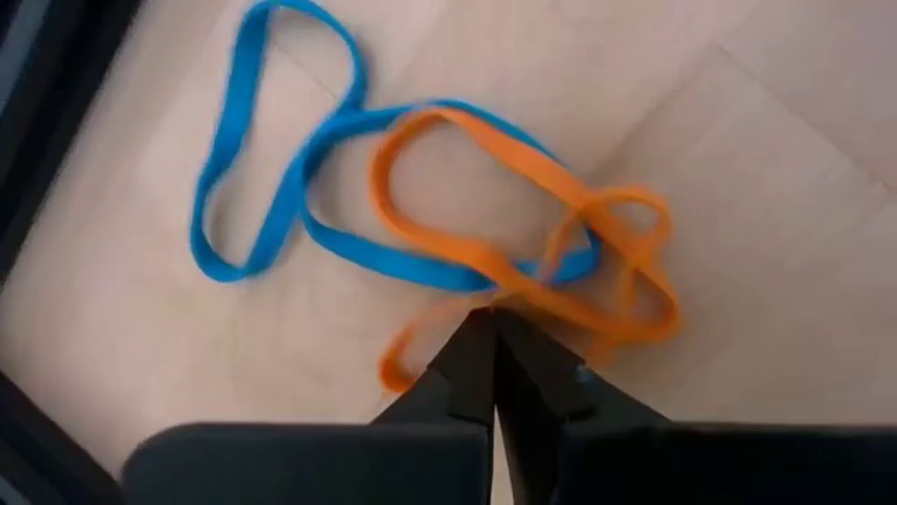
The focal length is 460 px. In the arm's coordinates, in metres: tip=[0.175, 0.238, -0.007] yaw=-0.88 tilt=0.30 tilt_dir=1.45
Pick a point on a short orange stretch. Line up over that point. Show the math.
Short orange stretch: at (618, 328)
Where the gripper would land: (494, 335)
Gap right in the picture ~ 0.028 m
Gap up in the picture ~ 0.005 m
Picture right, in the arm's axes = (cos(yaw), sin(yaw)) = (cos(-0.88), sin(-0.88)) = (0.637, -0.771)
Picture up, in the arm's axes = (-sin(yaw), cos(yaw)) = (0.771, 0.637)
Move = gap right * picture right + gap up * picture up = 0.028 * (0.637, -0.771) + 0.005 * (0.771, 0.637) = (0.022, -0.018) m
Target = tip + move = (0.175, 0.238) + (0.022, -0.018) = (0.197, 0.220) m
Length of the move = sqrt(0.022**2 + (-0.018)**2) = 0.028 m
Lined up already (within 0.02 m)? 0.028 >= 0.02, so no
